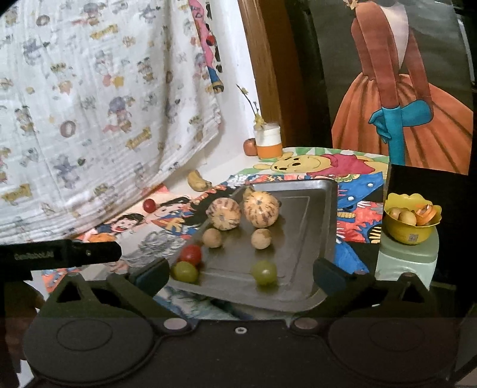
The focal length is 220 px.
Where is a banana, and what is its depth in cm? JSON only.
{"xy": [197, 184], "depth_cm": 51.4}
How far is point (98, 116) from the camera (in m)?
0.37
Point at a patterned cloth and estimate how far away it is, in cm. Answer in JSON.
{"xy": [108, 101], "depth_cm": 37.6}
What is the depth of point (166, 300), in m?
0.23
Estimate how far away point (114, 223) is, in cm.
44.3
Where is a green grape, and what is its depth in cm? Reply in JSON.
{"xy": [264, 271], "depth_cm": 22.7}
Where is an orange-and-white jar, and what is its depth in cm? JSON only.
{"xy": [267, 135], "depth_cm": 62.5}
